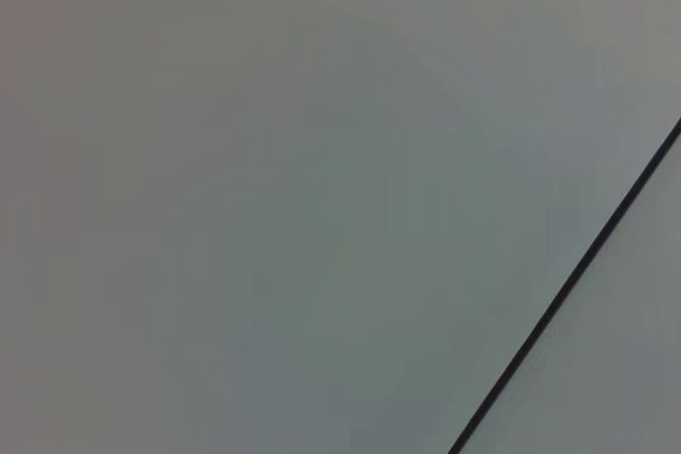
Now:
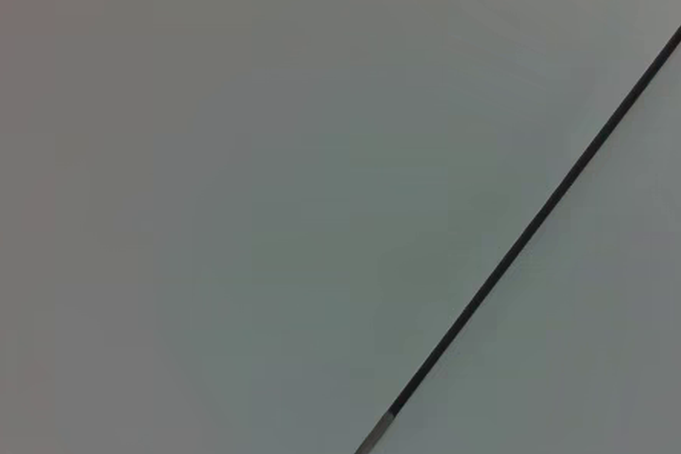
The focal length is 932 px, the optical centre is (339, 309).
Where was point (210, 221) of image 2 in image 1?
[203, 361]
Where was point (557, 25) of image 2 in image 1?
[533, 160]
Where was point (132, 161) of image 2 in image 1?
[124, 305]
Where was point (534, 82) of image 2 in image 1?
[514, 214]
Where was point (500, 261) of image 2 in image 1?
[490, 389]
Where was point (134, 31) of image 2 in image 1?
[125, 181]
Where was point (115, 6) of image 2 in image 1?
[106, 158]
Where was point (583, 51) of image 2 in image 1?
[560, 184]
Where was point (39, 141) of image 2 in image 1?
[32, 290]
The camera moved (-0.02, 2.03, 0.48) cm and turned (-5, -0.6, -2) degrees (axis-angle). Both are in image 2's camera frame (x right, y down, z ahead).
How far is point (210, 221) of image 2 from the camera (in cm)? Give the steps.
Match in image 1: (203, 361)
Lens distortion: small
Without the rotation = (203, 361) rotated by (5, 0.6, 2) degrees = (213, 275)
Disparity in y = 275 - 221 = 54 px
Pixels from centre = 275 - 309 = -34 px
Depth = (focal length × move down - pixels from centre × move ahead) / disparity = (932 × 2.03 - (-34) × 0.48) / 54 = (1891.96 - (-16.32)) / 54 = 1908.28 / 54 = 35.3 cm
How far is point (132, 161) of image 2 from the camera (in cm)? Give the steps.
Match in image 1: (124, 305)
Lens distortion: small
Without the rotation = (124, 305) rotated by (5, 0.6, 2) degrees = (135, 216)
Disparity in y = 216 - 161 = 55 px
Pixels from centre = 216 - 309 = -93 px
Depth = (focal length × move down - pixels from centre × move ahead) / disparity = (932 × 2.03 - (-93) × 0.48) / 55 = (1891.96 - (-44.64)) / 55 = 1936.6 / 55 = 35.2 cm
